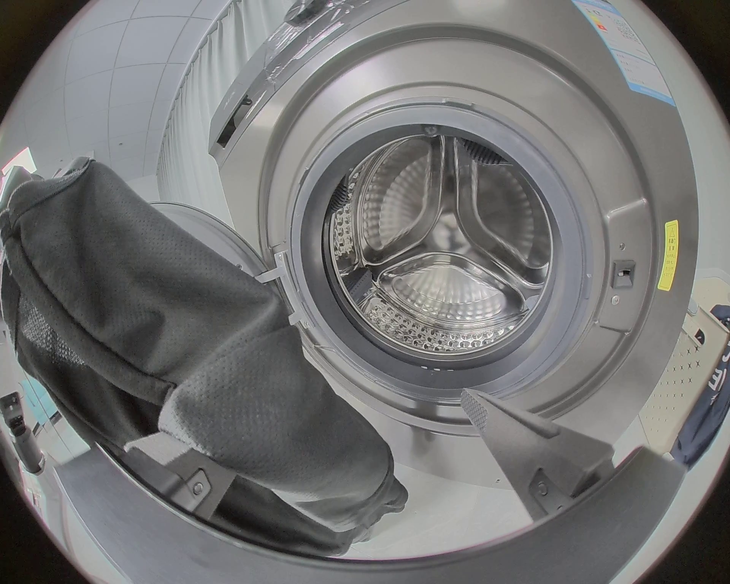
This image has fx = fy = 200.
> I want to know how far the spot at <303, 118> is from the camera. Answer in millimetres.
168mm
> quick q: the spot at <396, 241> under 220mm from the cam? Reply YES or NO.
NO
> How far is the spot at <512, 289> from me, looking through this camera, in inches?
15.4in
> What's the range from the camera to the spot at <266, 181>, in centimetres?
23.2cm
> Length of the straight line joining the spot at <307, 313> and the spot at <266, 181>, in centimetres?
20.7cm
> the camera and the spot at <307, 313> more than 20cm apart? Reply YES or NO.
YES
